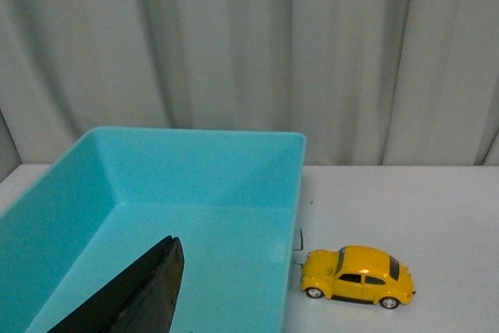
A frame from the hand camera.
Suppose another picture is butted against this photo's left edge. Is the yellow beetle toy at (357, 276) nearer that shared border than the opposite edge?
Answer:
no
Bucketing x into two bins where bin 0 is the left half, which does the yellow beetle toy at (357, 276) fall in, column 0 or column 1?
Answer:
column 1
